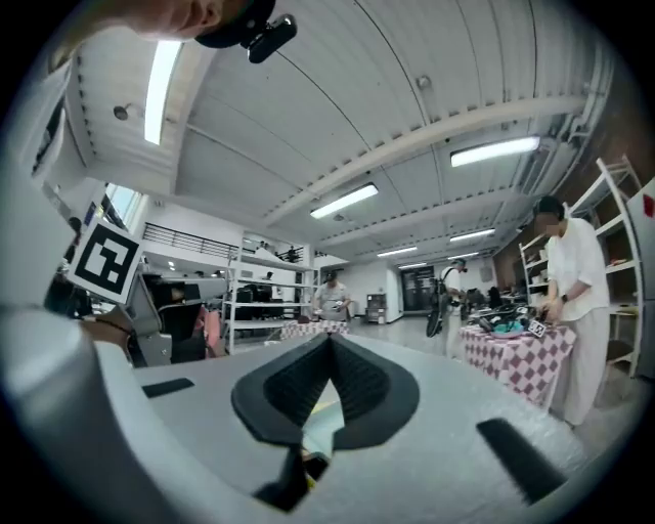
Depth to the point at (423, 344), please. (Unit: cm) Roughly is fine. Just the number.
285
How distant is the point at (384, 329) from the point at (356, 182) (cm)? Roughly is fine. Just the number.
448
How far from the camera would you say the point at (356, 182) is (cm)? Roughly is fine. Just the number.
233
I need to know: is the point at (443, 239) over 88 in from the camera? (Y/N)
Y
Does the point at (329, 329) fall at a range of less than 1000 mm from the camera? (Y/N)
N
